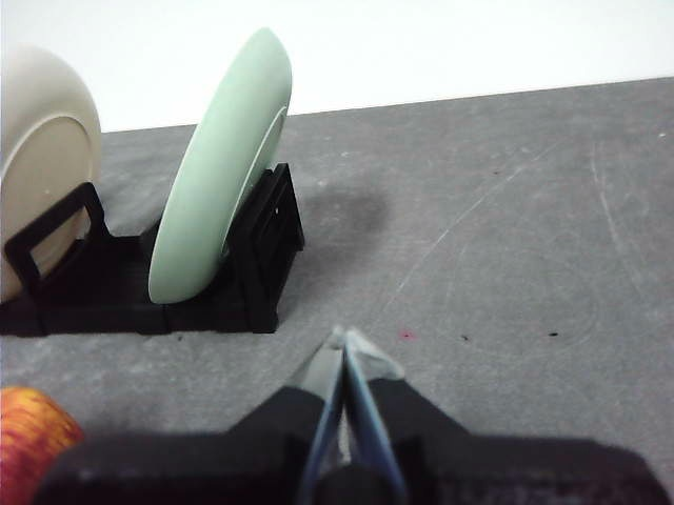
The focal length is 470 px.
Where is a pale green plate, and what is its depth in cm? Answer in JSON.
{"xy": [215, 168], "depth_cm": 24.3}
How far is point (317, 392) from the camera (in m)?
0.094
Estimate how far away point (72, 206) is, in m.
0.386
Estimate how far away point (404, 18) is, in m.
0.668
